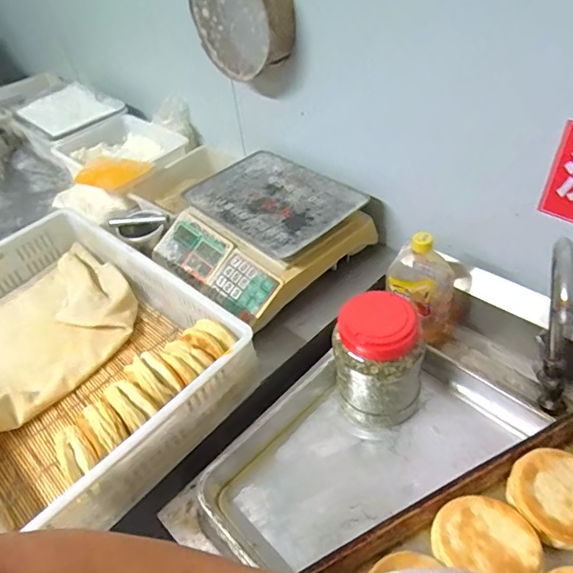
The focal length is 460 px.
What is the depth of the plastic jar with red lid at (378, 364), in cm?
67.2
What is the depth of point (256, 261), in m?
0.91
